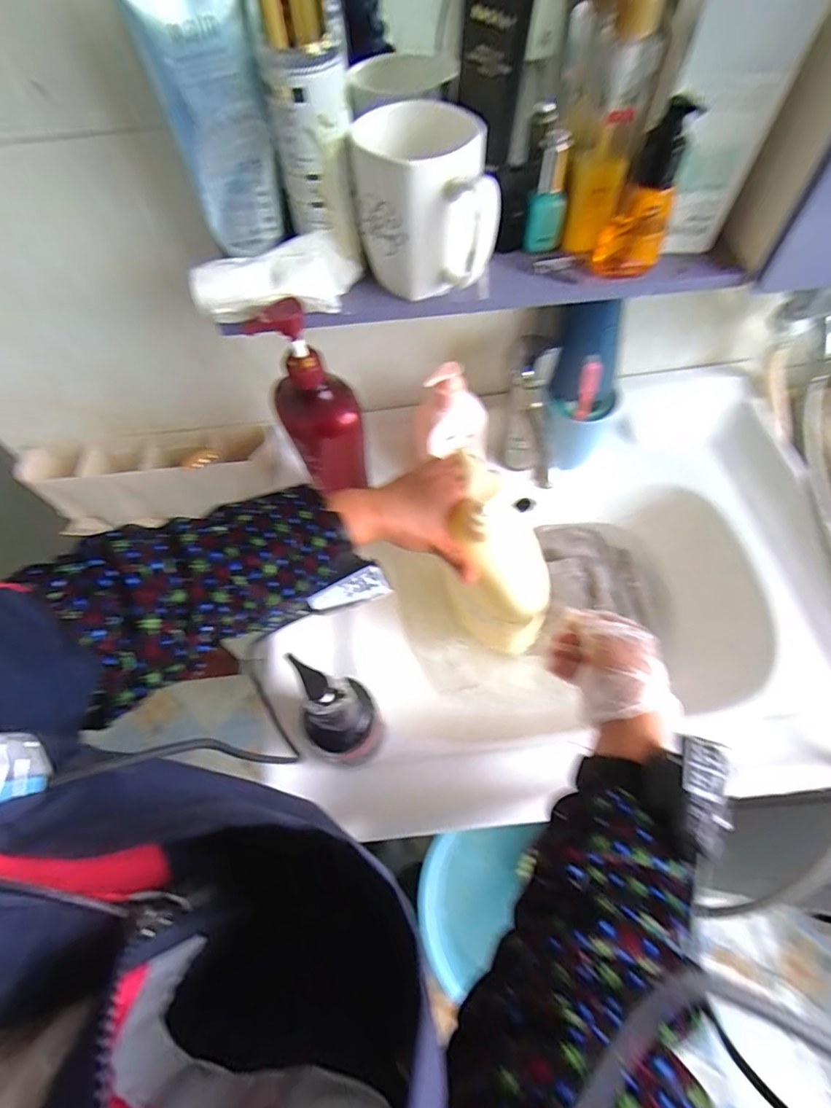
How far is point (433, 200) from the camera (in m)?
0.33
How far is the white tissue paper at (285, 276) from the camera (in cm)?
39.1
